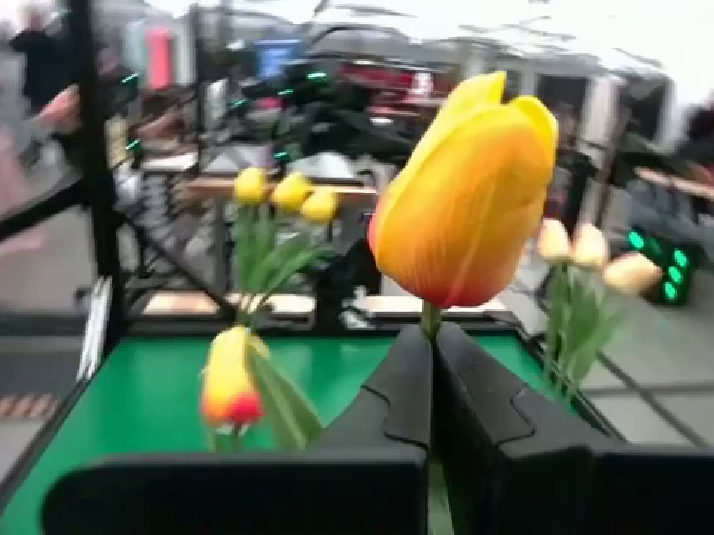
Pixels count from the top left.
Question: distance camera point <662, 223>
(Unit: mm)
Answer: 3503 mm

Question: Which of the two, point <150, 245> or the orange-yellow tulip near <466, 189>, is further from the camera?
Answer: Point <150, 245>

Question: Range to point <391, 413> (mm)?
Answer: 64 mm

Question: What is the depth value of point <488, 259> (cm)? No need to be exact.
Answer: 9 cm

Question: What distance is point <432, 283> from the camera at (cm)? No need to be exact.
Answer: 10 cm

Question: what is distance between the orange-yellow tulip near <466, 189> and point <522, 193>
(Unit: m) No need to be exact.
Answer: 0.01 m

